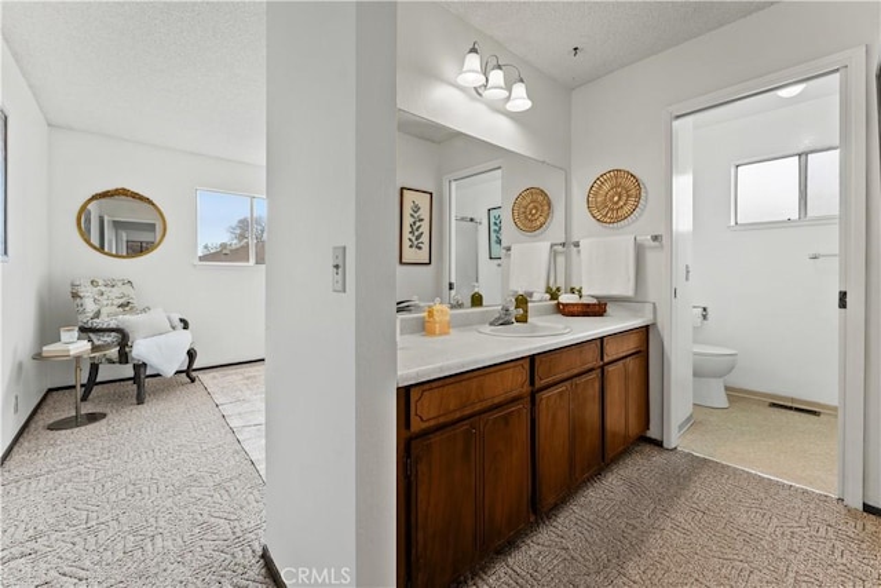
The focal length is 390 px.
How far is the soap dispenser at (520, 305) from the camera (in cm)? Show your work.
Endpoints: (521, 291), (521, 323)
Actual span ≈ 18.2 cm
Span in pixels = 323 - 291 = 32 px
Depth = focal length · actual span / span in pixels = 390 · 18.2 / 32 = 221.8 cm
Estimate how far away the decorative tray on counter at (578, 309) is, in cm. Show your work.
Endpoints: (556, 309), (607, 309)
Actual span ≈ 34.2 cm
Span in pixels = 607 - 556 = 51 px
Depth = focal length · actual span / span in pixels = 390 · 34.2 / 51 = 261.5 cm
